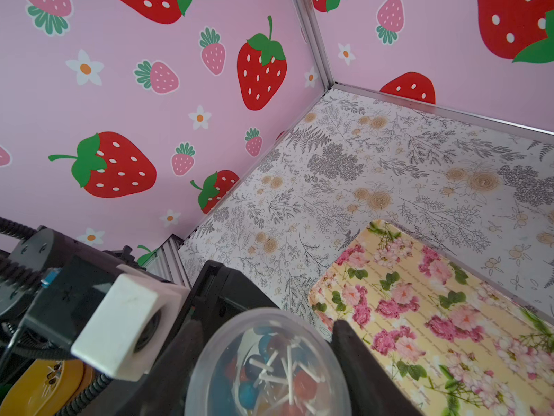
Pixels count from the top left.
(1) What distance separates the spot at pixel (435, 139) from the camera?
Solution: About 52 centimetres.
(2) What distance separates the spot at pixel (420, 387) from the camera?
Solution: About 34 centimetres.
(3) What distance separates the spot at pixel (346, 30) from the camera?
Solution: About 62 centimetres.
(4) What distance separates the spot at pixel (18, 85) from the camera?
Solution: About 42 centimetres.
